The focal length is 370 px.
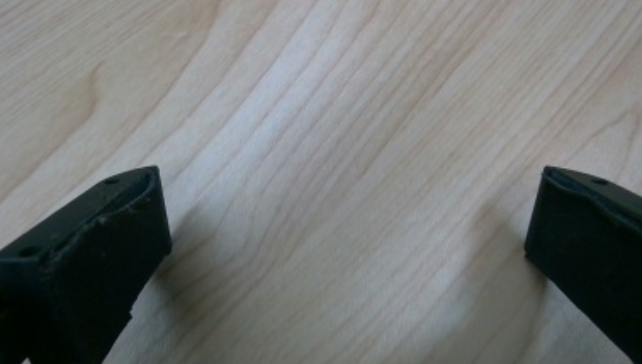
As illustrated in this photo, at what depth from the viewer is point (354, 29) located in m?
0.121

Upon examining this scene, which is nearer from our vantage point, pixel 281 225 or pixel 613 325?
pixel 613 325

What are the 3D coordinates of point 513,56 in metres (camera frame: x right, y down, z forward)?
(0.061, -0.040, 0.117)

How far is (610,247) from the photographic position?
6.5cm

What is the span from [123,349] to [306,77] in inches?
3.45

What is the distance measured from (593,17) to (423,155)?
8.0cm

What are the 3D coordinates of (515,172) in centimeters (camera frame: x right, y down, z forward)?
(5.4, -0.3, 10.2)

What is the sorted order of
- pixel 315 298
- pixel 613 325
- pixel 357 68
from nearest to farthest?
1. pixel 613 325
2. pixel 315 298
3. pixel 357 68

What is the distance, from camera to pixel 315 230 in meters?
0.096

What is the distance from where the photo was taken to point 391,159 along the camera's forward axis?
104 mm

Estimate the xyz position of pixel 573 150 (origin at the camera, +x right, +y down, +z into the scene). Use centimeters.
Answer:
(7.2, -0.9, 10.5)

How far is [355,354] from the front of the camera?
0.280ft

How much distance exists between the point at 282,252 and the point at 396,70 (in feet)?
0.215

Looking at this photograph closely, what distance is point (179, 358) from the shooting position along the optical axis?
0.085 metres

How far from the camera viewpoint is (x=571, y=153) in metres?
0.104

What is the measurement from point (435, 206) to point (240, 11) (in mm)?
89

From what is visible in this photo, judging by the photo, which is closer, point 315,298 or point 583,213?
point 583,213

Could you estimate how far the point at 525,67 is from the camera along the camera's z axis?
0.116m

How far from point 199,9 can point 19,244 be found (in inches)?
3.79

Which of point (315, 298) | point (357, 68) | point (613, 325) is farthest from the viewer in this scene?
point (357, 68)

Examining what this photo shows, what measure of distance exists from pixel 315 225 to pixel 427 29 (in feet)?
0.245

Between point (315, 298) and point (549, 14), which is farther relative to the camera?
point (549, 14)

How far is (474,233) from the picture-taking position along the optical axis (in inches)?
3.78
